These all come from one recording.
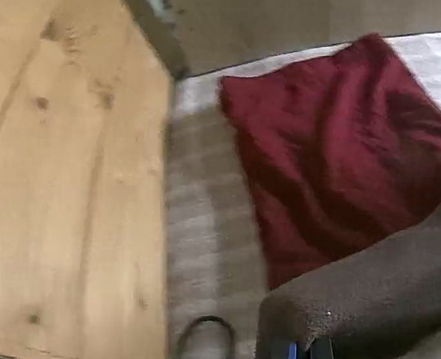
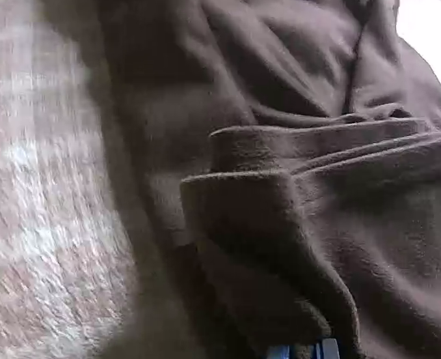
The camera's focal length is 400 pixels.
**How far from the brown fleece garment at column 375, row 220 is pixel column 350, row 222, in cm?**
1.2

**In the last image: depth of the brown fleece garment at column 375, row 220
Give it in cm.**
13.5

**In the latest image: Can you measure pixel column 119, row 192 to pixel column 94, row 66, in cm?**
7.0

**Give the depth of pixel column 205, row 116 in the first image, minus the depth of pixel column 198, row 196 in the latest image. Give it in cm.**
30.8

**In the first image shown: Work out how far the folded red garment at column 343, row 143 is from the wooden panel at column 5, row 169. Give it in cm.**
25.8

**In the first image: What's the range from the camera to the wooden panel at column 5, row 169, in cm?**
21.7

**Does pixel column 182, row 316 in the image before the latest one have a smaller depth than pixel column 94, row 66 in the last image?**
No

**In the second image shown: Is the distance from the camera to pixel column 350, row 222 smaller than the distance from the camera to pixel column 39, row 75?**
Yes

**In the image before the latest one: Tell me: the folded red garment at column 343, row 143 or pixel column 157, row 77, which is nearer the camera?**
folded red garment at column 343, row 143

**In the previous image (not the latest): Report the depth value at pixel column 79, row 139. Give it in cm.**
28.3

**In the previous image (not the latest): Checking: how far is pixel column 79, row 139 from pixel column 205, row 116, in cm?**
17.4

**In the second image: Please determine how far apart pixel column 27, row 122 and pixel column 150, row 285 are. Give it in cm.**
8.8

